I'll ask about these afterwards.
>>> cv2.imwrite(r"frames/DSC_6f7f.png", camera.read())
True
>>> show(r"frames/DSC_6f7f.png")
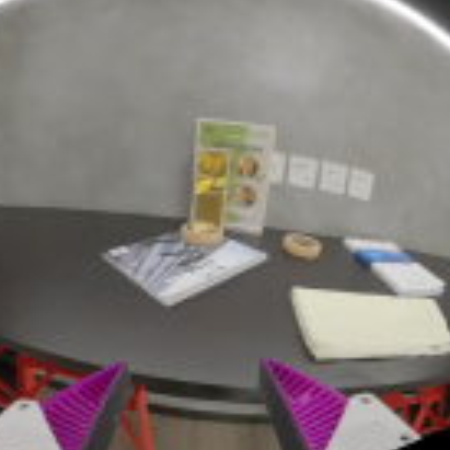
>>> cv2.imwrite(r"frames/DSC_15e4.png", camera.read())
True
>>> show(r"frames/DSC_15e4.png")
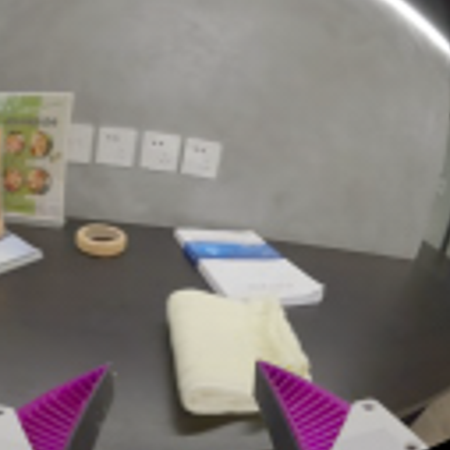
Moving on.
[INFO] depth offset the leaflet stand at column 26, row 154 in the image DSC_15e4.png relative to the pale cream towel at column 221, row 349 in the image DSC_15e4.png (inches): 9.6
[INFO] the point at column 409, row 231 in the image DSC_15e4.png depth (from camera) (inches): 40.5
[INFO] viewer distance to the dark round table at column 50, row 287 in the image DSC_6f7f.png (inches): 17.8
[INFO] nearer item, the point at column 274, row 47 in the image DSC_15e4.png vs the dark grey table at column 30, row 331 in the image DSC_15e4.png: dark grey table at column 30, row 331 in the image DSC_15e4.png
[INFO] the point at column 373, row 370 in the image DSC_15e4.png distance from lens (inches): 16.1
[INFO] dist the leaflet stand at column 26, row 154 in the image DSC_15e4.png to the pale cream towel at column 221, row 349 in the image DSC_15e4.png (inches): 23.0
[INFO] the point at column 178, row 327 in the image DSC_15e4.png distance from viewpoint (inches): 14.0
